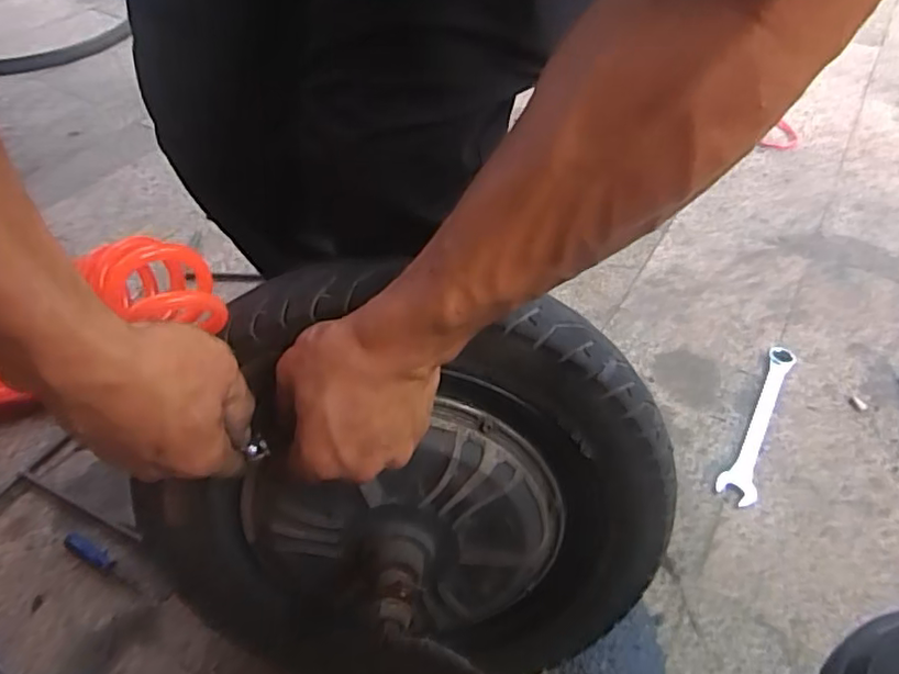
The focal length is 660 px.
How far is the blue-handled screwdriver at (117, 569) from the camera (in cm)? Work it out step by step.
Opposite edges: (64, 537), (170, 592)
Real size across the line of sight ≈ 11.0 cm
Size in pixels = √((170 − 64)² + (592 − 537)²) = 119 px
Distance = focal length × real size ÷ size in pixels = 660 × 11.0 ÷ 119 = 61.0 cm
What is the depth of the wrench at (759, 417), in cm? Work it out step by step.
Opposite edges: (783, 347), (739, 508)
Real size across the line of sight ≈ 19.5 cm
Size in pixels = √((783 − 739)² + (508 − 347)²) = 167 px
Distance = focal length × real size ÷ size in pixels = 660 × 19.5 ÷ 167 = 77.1 cm
